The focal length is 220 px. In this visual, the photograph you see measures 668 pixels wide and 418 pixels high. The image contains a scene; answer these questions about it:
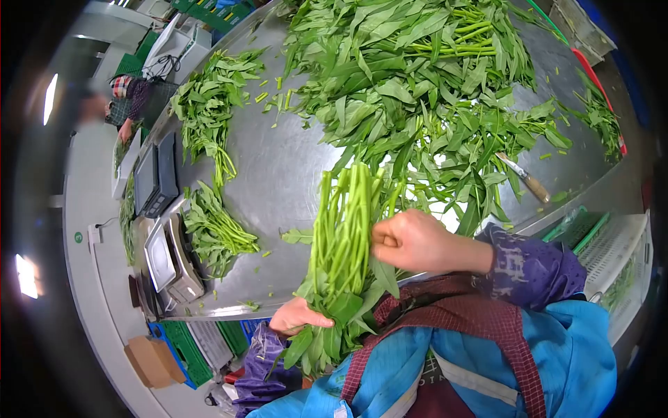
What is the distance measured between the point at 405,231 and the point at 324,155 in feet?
1.08

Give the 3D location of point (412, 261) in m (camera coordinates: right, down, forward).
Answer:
(0.076, 0.051, 0.216)

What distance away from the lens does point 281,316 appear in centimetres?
30.3

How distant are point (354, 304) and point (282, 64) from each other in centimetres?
65.4

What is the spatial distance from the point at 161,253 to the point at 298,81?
799 millimetres

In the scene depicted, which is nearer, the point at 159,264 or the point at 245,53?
the point at 245,53

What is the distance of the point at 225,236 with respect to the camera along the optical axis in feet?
1.86

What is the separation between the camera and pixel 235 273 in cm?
60.7

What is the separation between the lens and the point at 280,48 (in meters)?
0.51

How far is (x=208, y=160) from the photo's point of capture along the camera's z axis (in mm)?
643

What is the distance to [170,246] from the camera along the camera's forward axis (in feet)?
2.03

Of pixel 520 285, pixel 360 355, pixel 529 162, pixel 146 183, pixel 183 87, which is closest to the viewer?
pixel 520 285

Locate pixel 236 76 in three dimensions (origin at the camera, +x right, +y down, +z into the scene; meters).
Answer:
(-0.361, -0.475, 0.572)

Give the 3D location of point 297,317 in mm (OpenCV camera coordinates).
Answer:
(-62, 151, 281)

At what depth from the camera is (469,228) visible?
382mm

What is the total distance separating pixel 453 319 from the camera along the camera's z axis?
20.5 cm

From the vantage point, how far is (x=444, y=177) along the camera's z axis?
38.9 centimetres

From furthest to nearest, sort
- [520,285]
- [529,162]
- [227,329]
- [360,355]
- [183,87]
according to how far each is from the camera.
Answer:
1. [227,329]
2. [183,87]
3. [529,162]
4. [360,355]
5. [520,285]

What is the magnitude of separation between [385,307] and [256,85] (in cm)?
70.3

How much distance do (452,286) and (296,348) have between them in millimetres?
271

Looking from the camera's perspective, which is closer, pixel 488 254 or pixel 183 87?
pixel 488 254

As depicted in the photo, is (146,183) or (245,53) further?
(146,183)

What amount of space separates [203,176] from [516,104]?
0.98 meters
